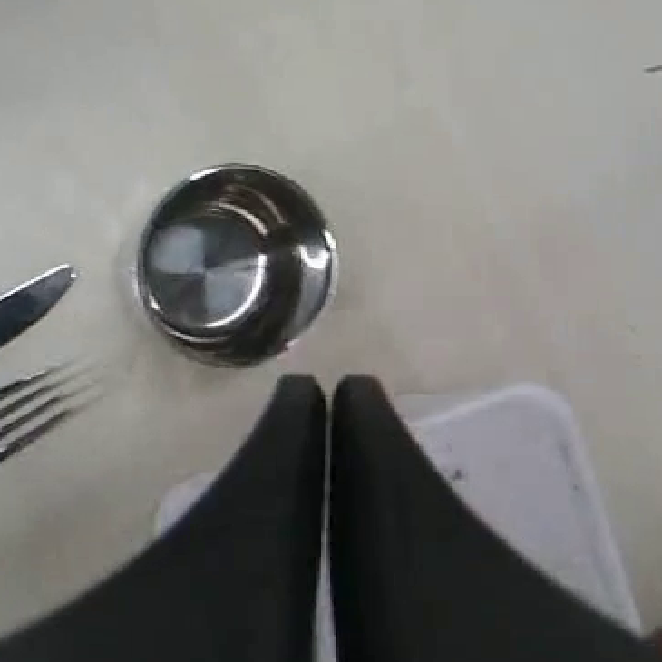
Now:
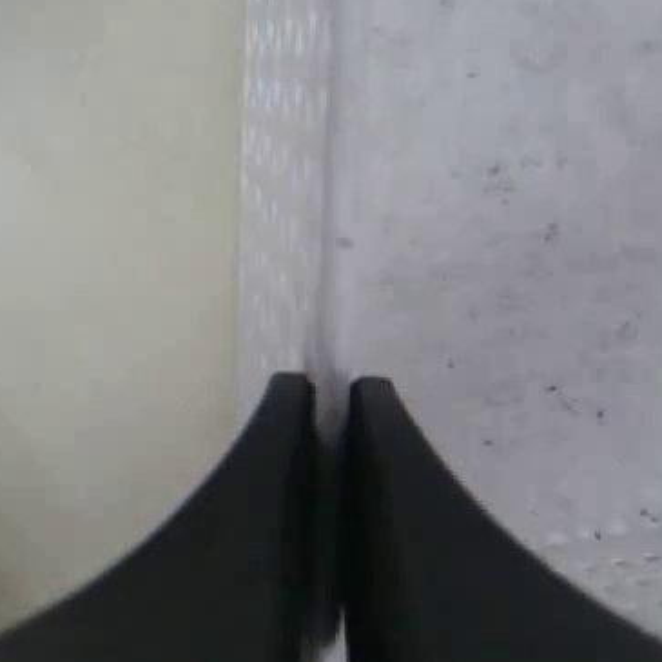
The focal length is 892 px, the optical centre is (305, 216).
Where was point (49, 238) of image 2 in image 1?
hidden
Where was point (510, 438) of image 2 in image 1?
out of view
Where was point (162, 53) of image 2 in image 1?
hidden
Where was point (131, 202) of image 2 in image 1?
hidden
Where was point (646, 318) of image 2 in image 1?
out of view
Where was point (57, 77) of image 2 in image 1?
hidden
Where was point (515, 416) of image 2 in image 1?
out of view
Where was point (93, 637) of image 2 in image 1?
on the gripper
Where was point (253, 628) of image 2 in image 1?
on the gripper
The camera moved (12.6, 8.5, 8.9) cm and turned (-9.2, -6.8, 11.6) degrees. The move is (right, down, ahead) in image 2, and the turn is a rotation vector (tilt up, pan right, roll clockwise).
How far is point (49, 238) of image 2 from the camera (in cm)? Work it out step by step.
In image 1: hidden, so can't triangulate
Depth ≈ 28.5 cm
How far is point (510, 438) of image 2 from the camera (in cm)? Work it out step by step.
In image 1: out of view, so can't triangulate
Depth ≈ 25.4 cm
